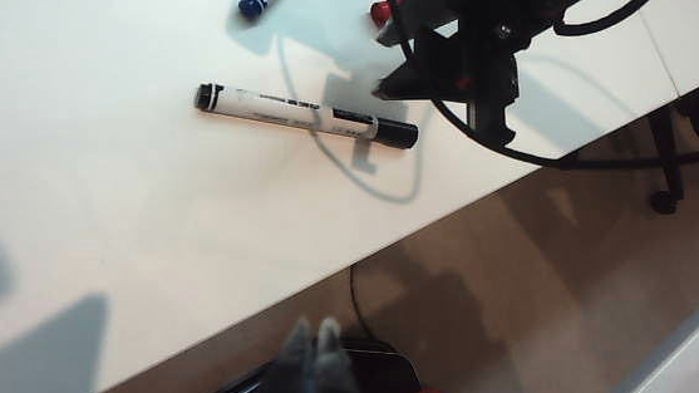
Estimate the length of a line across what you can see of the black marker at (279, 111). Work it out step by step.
True size ~ 14.4 cm
Edge pixels: (198, 95), (415, 138)
Size in the image = sqrt((415 - 198)**2 + (138 - 95)**2) = 221 px
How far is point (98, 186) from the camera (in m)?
0.29
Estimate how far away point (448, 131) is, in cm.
41.5
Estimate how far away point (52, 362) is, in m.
0.27
